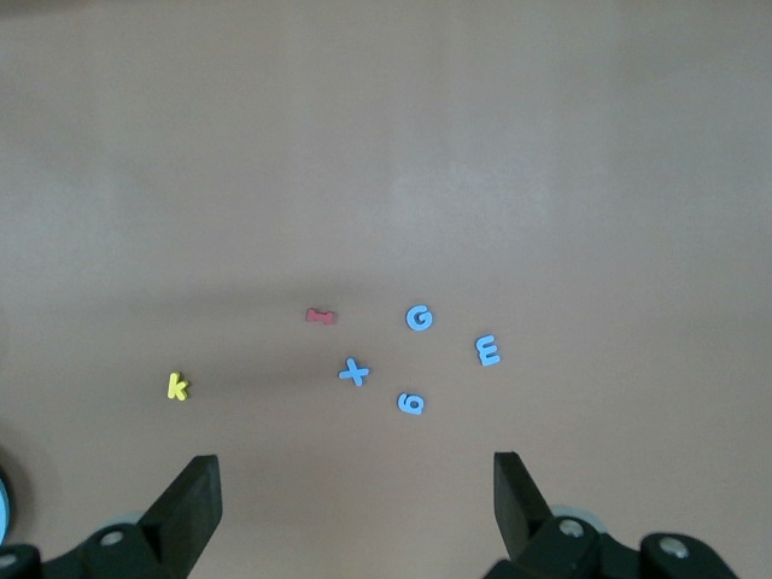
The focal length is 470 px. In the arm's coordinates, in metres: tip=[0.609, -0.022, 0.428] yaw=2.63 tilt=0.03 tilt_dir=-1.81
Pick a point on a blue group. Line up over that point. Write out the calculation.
Blue group: at (354, 373)
Where the gripper would land: (379, 307)
Error right in the image ≈ -0.033 m
Error up in the image ≈ -0.084 m
Image right, in the arm's axes = (cos(yaw), sin(yaw)) = (cos(2.63), sin(2.63)) = (-0.872, 0.490)
Image up, in the arm's axes = (-sin(yaw), cos(yaw)) = (-0.490, -0.872)
Move = error right * image right + error up * image up = -0.033 * (-0.872, 0.490) + (-0.084) * (-0.490, -0.872) = (0.070, 0.057) m
New position = tip + move = (0.609, -0.022) + (0.070, 0.057) = (0.679, 0.035) m
Length of the move = sqrt(0.070^2 + 0.057^2) = 0.090 m
Lined up before the move (within 0.02 m)? 0.090 >= 0.02, so no
